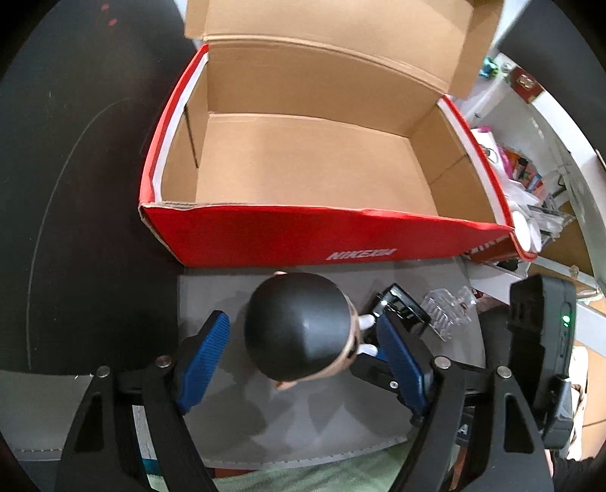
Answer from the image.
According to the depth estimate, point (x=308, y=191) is 9.2 in from the camera.
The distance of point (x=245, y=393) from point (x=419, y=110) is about 15.6 in.
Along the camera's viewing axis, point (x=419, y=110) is 10.2 in out.
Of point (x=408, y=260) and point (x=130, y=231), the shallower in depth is point (x=130, y=231).
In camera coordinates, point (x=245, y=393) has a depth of 5.9 in.
